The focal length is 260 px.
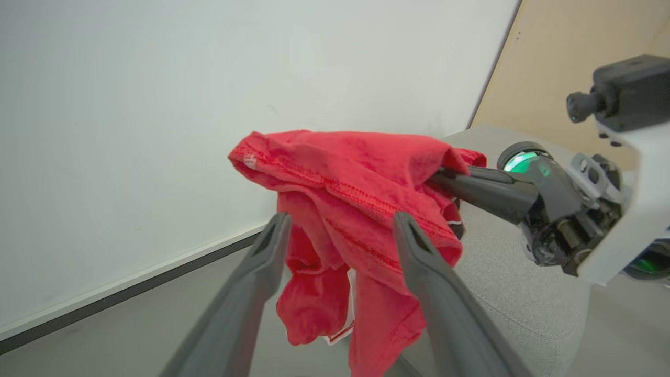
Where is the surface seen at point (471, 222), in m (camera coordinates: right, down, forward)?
(0.265, 0.044, 0.491)

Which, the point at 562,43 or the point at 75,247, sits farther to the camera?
the point at 562,43

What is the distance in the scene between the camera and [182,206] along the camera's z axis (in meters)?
0.624

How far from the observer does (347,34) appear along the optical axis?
69.3 cm

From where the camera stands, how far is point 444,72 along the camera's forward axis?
3.651 feet

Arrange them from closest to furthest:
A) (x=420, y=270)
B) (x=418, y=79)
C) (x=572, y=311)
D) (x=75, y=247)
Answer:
(x=420, y=270) → (x=572, y=311) → (x=75, y=247) → (x=418, y=79)

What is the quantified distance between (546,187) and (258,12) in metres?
0.606

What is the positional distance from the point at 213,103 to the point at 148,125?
134mm

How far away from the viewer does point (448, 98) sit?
1264 mm

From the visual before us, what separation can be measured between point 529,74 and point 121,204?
5.609 feet

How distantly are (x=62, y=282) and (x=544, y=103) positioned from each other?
1889mm

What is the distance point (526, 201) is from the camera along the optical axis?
16.6 cm

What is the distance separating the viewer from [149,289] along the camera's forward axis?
0.661 meters

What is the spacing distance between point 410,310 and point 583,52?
1.574 metres

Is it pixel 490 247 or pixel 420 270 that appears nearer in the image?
pixel 420 270

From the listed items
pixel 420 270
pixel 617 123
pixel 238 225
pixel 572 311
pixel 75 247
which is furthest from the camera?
pixel 238 225

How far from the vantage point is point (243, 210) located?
0.759 metres

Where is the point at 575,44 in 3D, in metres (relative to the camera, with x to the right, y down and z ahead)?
(1.073, -0.695, 1.070)

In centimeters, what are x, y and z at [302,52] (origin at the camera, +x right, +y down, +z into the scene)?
(-8.0, -37.0, 63.4)

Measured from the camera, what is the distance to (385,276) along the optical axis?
126 mm

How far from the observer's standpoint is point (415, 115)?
113.8cm

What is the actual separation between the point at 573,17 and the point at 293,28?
1.290 metres

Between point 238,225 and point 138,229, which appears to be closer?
point 138,229
